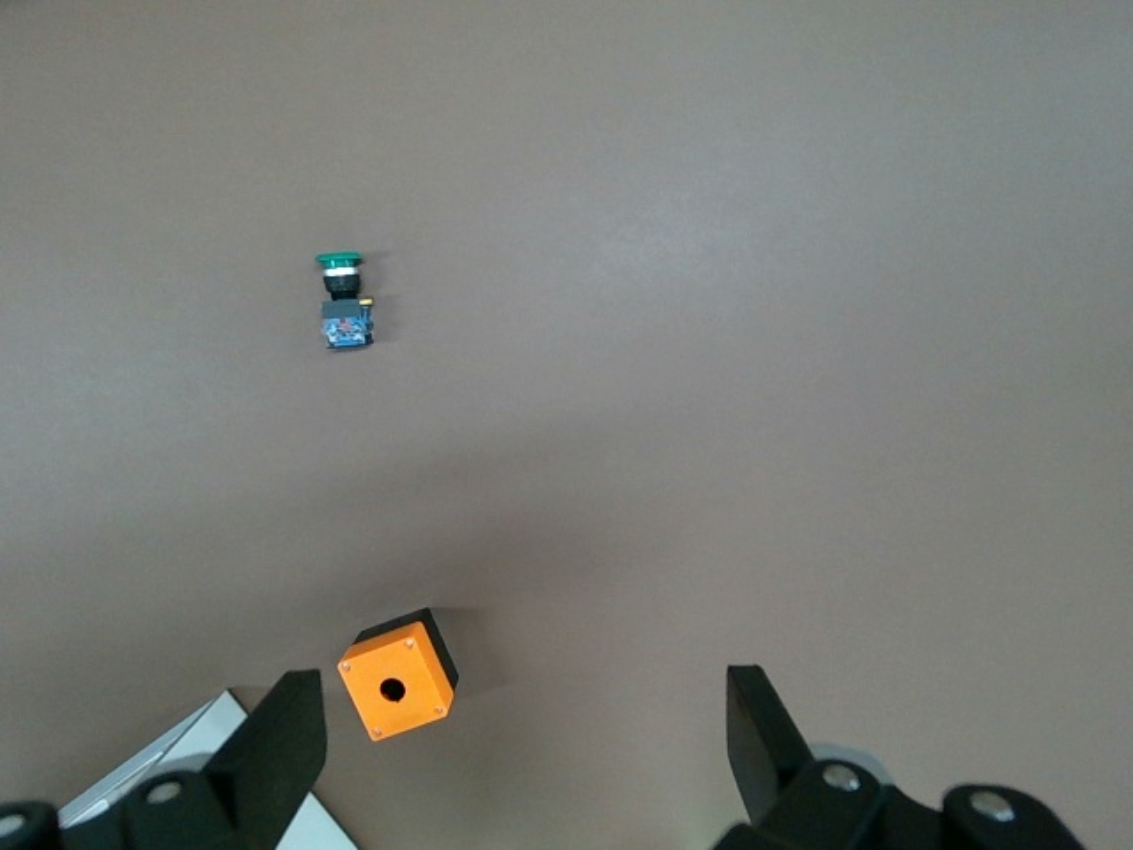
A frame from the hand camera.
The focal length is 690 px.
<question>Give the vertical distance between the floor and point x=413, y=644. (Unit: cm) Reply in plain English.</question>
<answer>Relative to the floor, the height of point x=413, y=644 is 5.8 centimeters.</answer>
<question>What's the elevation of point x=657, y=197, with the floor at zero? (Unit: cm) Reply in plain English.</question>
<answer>Measured up from the floor, point x=657, y=197 is at 0.0 centimeters.</answer>
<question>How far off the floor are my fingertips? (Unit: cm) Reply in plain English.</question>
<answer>The fingertips are 44.5 centimeters off the floor.</answer>
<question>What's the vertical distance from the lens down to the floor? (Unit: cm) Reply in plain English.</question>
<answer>The camera is 59.8 centimeters above the floor.</answer>
